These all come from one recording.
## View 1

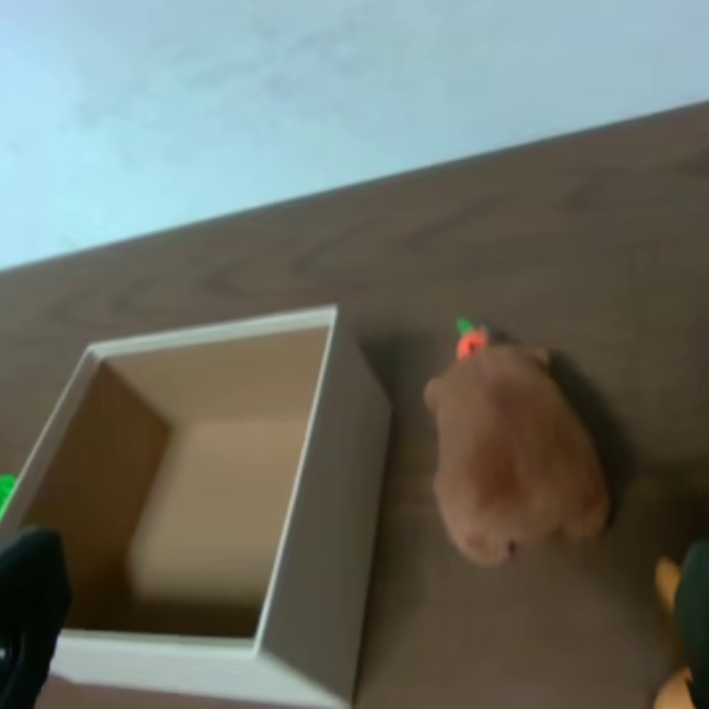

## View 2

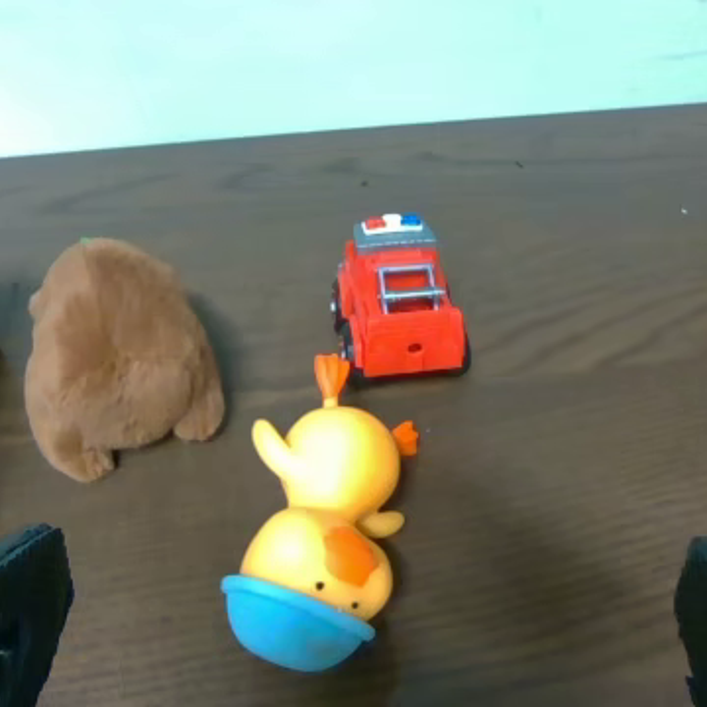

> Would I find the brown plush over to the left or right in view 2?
Left
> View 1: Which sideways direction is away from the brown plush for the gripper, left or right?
Left
